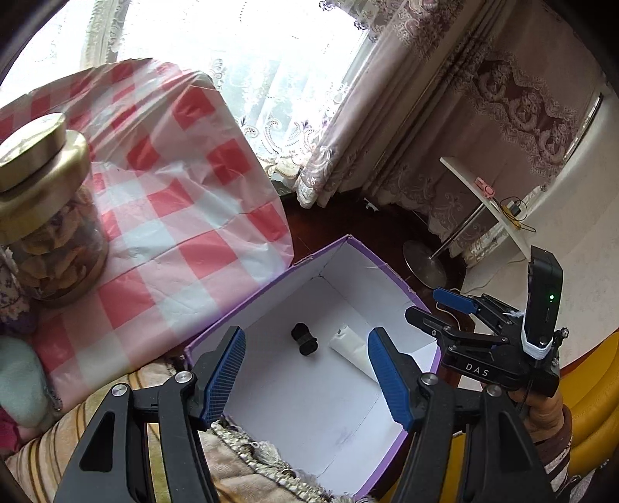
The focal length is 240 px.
The distance between the camera and point (x=333, y=431) comes out to 11.6 in.
Between point (x=299, y=129) and point (x=178, y=276), the more distant from the lens is point (x=299, y=129).
Comparing how far point (x=377, y=134) and point (x=128, y=383) are from the camera, the farther is point (x=377, y=134).
